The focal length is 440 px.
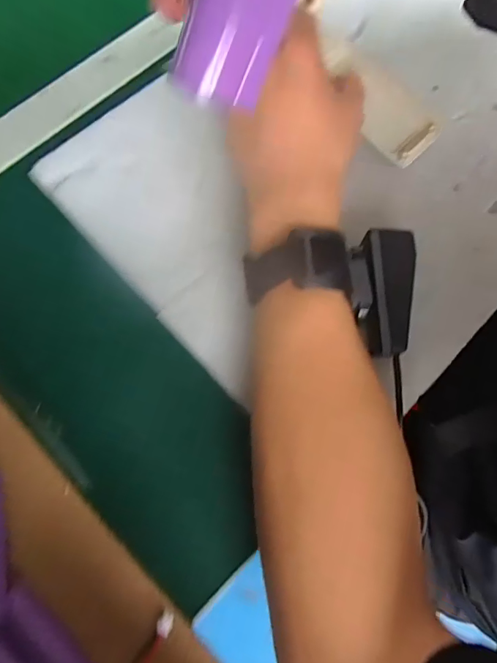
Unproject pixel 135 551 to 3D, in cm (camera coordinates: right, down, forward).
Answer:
(-6.0, 11.4, 24.4)

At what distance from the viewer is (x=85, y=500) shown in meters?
0.249

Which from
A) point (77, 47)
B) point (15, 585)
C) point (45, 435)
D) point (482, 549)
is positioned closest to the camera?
point (15, 585)

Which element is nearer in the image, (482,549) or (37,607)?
(37,607)

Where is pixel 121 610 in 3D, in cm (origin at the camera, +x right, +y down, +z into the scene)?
(-6.4, 13.7, 23.3)

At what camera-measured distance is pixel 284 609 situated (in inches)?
8.66

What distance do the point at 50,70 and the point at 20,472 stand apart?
0.590 m

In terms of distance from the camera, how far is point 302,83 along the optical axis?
0.242 meters

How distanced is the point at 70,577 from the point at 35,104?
31.8 cm

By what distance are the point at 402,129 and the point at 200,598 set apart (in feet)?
1.018

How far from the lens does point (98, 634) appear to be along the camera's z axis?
228 millimetres

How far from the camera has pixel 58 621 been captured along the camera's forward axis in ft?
0.745

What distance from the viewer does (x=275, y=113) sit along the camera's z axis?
0.782 ft

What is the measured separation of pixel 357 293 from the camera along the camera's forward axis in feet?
0.802

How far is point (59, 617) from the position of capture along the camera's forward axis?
0.227 metres

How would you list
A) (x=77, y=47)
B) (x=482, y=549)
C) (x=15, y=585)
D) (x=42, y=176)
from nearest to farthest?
(x=15, y=585) → (x=42, y=176) → (x=482, y=549) → (x=77, y=47)

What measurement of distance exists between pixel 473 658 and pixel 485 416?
0.771ft

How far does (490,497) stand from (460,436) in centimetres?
4.9

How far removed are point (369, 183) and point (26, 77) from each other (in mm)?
553

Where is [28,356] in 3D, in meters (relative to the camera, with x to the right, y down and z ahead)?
(-0.137, 0.013, 0.276)

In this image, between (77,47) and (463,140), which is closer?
(463,140)

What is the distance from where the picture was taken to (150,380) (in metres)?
0.277

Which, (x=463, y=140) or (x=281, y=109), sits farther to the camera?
(x=463, y=140)
